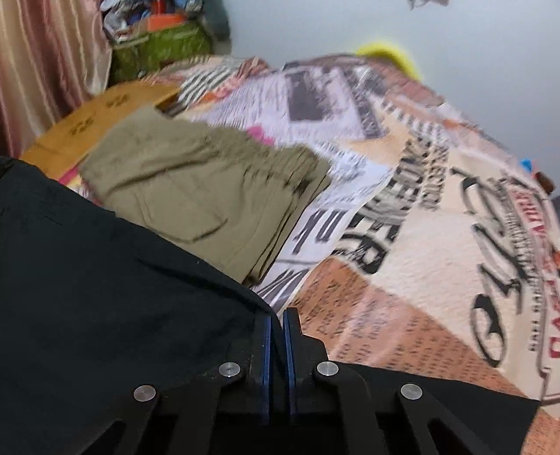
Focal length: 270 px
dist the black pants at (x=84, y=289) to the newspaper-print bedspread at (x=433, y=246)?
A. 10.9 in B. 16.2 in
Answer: A
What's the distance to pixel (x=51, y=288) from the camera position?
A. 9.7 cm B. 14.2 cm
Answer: B
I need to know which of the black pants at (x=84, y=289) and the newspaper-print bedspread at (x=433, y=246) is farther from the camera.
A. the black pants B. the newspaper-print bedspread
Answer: B
